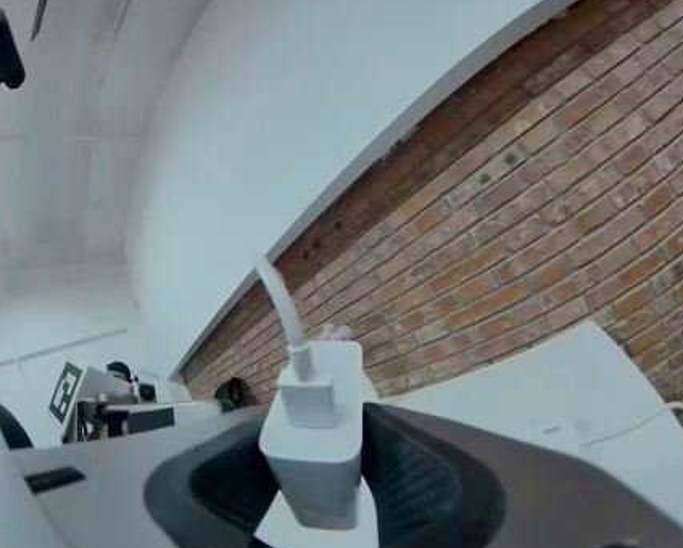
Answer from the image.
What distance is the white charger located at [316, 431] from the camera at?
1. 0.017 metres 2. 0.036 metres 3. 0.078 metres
3.
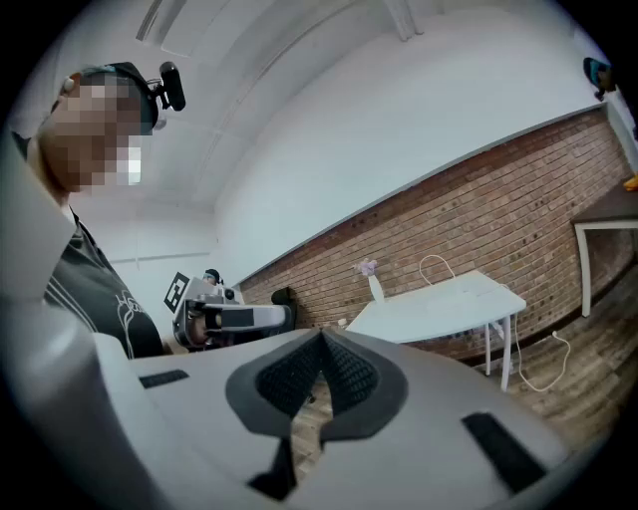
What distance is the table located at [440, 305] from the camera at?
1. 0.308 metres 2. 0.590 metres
2.
